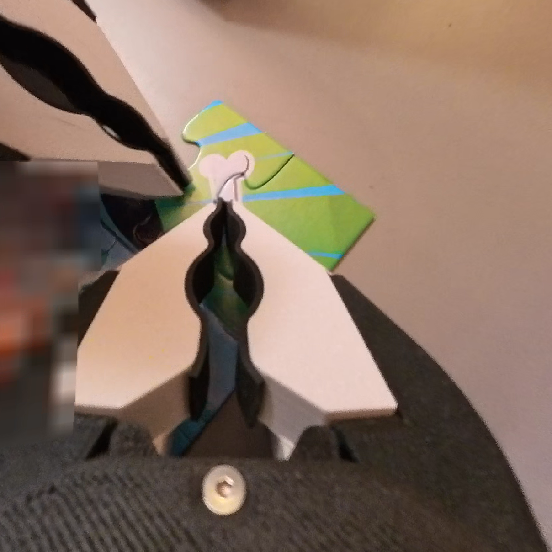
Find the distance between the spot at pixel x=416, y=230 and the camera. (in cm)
Approx. 16.1cm.

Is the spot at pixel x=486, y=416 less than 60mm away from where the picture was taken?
Nope.

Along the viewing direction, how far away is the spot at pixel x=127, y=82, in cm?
Approx. 11.6cm.

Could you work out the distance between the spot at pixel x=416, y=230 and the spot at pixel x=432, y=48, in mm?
Approx. 92mm.

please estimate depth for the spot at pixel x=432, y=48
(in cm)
Approx. 17.6cm.

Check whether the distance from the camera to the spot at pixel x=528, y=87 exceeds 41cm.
Nope.

